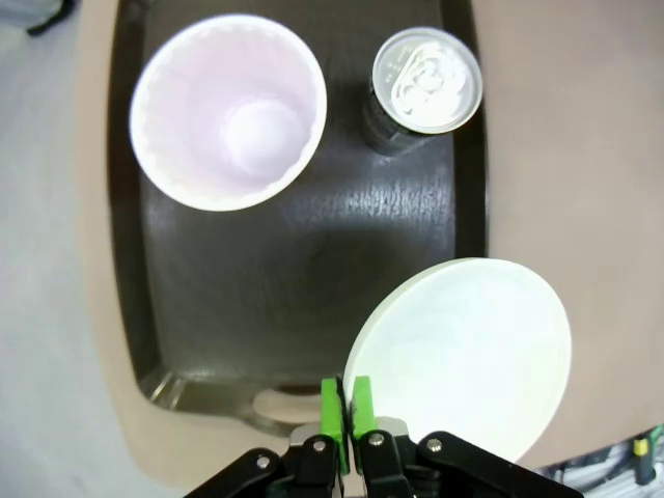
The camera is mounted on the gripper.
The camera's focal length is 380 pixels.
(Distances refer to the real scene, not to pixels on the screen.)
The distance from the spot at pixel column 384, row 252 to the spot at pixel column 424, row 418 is 16 centimetres.
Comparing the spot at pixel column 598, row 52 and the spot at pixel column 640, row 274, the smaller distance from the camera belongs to the spot at pixel column 598, row 52.
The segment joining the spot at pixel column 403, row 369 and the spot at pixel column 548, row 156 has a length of 27 centimetres.
